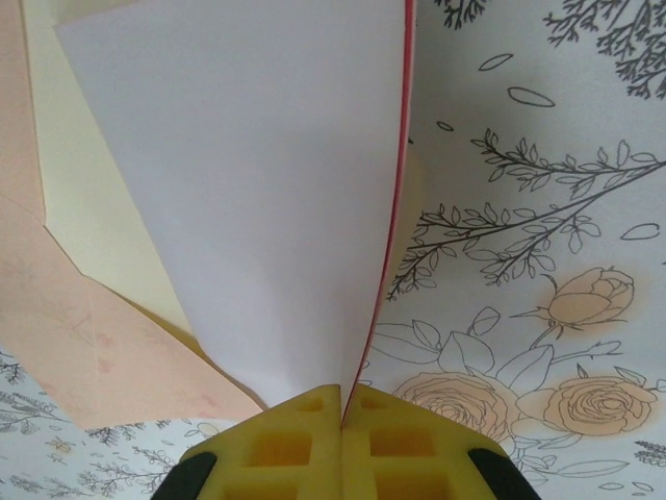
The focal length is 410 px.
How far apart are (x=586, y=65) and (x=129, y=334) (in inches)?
5.78

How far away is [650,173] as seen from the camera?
0.079 meters

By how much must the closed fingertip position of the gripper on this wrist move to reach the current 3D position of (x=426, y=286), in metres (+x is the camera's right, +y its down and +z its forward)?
(0.022, -0.026, 0.011)

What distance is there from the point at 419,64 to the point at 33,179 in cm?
10.7

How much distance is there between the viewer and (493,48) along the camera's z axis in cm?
7.4

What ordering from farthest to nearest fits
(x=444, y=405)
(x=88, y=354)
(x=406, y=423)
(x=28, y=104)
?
(x=88, y=354), (x=444, y=405), (x=28, y=104), (x=406, y=423)

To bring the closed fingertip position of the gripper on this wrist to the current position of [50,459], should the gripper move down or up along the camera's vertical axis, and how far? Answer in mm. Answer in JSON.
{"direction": "down", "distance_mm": 75}

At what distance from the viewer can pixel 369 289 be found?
102mm

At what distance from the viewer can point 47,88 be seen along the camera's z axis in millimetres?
96

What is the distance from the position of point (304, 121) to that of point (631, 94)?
0.199 feet

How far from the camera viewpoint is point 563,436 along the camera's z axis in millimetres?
124

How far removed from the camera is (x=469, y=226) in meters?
0.093

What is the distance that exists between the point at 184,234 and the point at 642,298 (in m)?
0.113

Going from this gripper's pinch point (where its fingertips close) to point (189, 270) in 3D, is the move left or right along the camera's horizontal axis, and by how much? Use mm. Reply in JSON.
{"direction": "left", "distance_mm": 42}

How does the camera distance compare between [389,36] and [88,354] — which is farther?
[88,354]

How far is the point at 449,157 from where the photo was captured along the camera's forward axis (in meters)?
0.086

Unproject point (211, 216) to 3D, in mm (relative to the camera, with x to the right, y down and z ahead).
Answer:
(-31, -8, 100)

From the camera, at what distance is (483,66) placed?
2.97 inches

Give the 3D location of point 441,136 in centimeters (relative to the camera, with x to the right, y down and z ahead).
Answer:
(2.2, -2.3, 8.4)

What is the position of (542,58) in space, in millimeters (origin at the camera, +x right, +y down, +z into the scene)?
(37, -35, 73)

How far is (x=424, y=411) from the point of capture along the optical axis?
2.97 inches

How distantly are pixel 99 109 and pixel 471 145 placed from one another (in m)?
0.085

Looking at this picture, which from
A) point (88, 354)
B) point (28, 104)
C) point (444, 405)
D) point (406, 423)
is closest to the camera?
point (406, 423)

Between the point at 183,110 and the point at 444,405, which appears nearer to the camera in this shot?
the point at 183,110

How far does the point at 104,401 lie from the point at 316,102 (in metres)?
0.156

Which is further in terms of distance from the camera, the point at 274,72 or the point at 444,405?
the point at 444,405

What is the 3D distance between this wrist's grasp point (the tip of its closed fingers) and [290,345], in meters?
0.028
